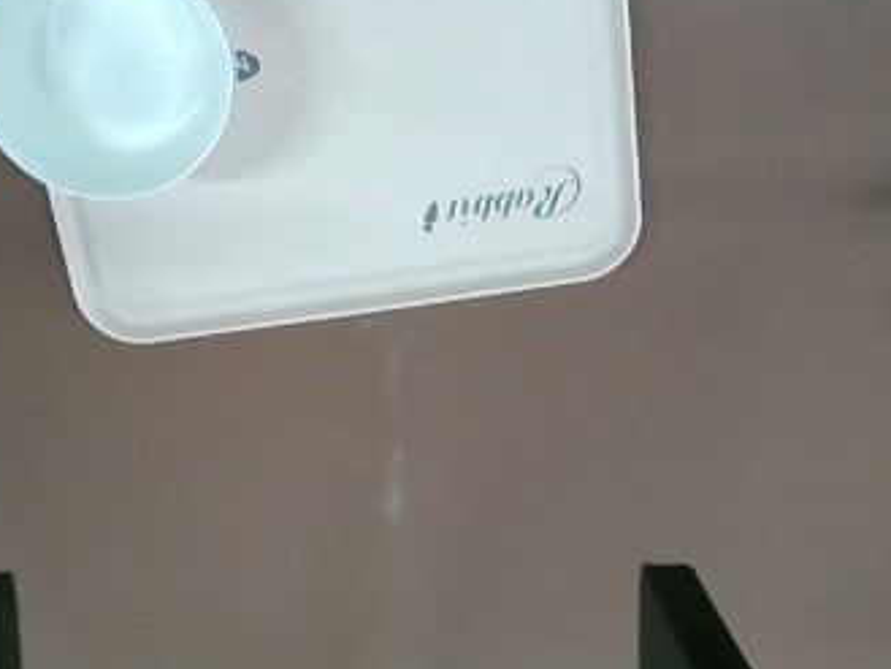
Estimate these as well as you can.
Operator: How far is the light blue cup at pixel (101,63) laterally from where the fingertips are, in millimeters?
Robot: 137 mm to the left
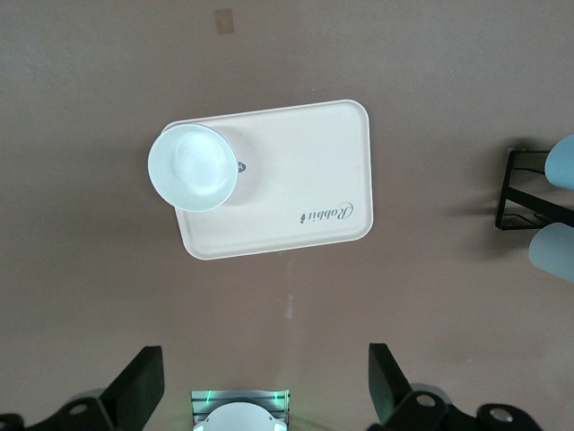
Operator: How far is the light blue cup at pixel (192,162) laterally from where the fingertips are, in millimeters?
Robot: 131 mm to the left
